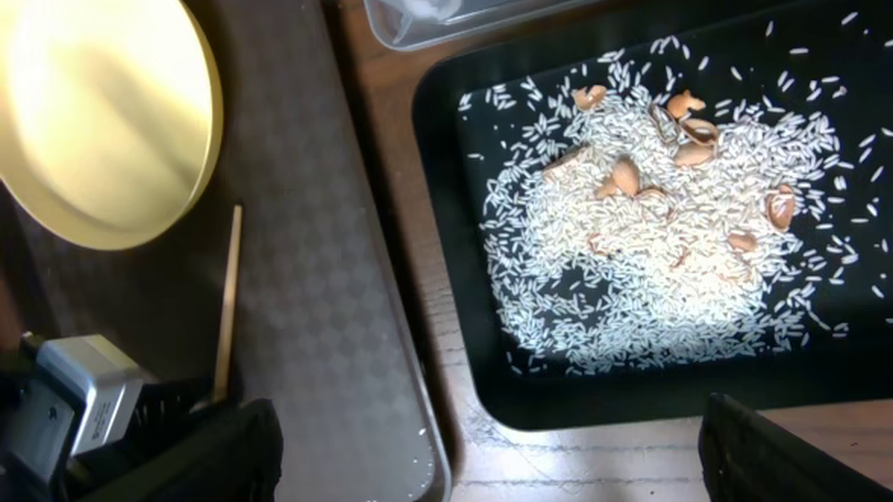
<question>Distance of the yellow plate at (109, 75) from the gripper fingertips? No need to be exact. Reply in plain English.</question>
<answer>The separation between the fingertips and the yellow plate at (109, 75) measures 36 centimetres.</answer>
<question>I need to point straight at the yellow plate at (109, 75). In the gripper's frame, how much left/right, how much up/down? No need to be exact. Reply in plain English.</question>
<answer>Aligning the claw with the yellow plate at (109, 75) in the end effector's frame takes 24 centimetres left and 5 centimetres up.</answer>
